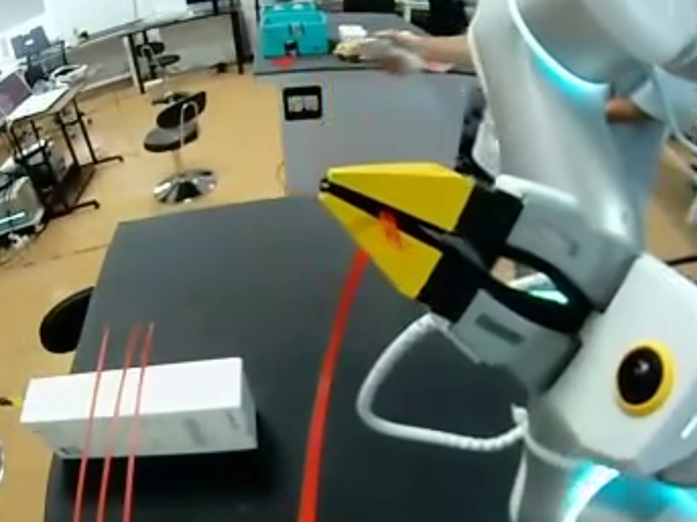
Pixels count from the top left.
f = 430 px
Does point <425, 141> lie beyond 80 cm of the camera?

Yes.

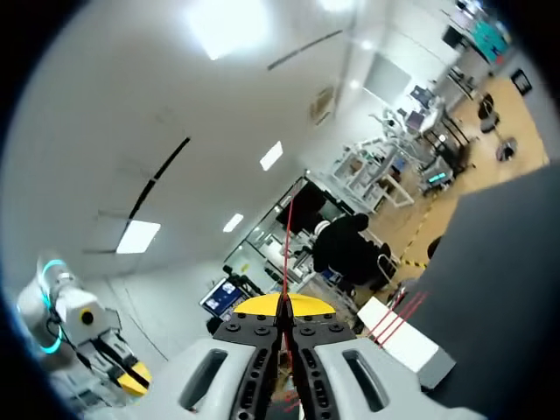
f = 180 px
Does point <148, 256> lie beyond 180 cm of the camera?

Yes.

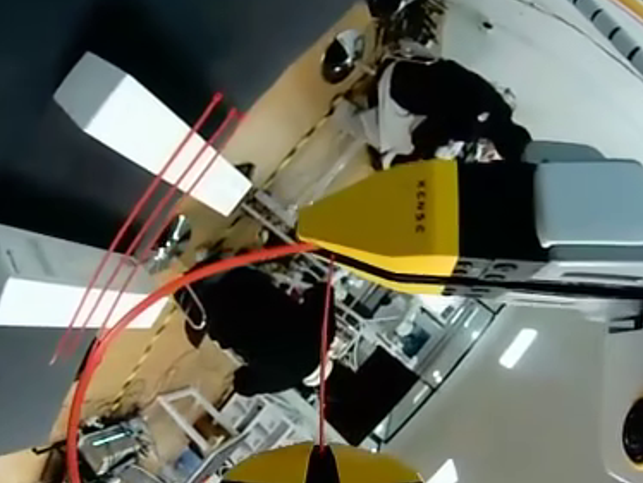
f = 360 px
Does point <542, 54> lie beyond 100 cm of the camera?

Yes.

